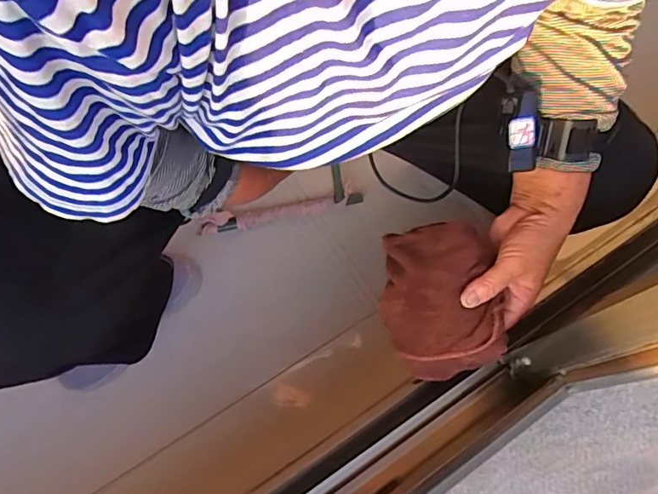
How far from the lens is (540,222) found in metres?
0.47

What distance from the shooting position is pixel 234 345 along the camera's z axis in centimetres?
88.8

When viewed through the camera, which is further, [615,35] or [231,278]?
[231,278]

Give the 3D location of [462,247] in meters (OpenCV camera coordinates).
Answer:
(0.127, 0.000, 0.484)

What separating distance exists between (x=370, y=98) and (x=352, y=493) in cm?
34.6

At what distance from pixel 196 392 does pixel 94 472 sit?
189 millimetres

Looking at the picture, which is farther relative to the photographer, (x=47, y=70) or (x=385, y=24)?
(x=385, y=24)

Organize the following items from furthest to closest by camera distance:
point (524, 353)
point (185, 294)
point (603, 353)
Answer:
point (185, 294), point (524, 353), point (603, 353)

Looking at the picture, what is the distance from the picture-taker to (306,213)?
935 mm

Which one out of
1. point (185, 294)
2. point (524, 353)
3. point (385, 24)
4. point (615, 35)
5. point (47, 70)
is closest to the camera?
point (47, 70)

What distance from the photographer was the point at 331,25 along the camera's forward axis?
0.26 m

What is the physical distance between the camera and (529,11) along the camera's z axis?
309 millimetres

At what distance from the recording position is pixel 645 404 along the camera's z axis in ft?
3.28

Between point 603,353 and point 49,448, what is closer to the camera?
point 603,353

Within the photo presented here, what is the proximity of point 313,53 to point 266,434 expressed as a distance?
27.73 inches

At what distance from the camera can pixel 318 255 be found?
3.051 feet

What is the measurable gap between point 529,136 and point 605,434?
78.1cm

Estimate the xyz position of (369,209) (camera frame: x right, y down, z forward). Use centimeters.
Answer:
(7.6, -7.1, 94.9)

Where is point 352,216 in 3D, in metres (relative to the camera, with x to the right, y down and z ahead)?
(0.044, -0.056, 0.944)

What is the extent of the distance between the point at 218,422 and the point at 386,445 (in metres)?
0.45

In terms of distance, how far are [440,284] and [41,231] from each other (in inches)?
14.74

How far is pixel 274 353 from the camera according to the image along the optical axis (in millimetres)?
890

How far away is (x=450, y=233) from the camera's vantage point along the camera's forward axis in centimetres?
49.1
